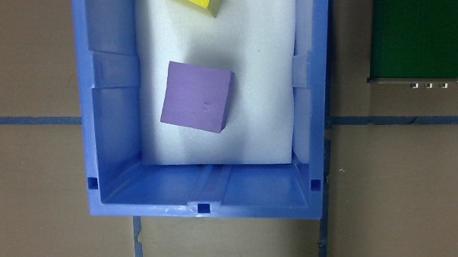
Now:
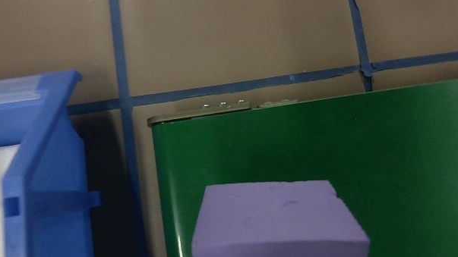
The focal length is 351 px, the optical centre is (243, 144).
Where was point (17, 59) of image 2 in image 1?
out of view
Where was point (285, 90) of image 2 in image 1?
out of view
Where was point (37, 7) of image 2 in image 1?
out of view
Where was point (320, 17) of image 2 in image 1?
out of view
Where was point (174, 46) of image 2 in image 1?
out of view
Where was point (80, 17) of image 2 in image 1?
out of view
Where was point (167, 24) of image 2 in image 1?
out of view
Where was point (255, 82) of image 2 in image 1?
out of view
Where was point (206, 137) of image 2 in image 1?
out of view
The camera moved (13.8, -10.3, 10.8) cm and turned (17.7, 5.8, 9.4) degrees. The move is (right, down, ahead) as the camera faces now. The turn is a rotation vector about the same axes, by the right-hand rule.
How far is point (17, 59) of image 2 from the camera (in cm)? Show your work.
Match in image 1: out of view, so can't triangulate
Estimated depth ≈ 33.9 cm
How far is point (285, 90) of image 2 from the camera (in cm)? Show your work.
Match in image 1: out of view, so can't triangulate
Estimated depth ≈ 35.2 cm
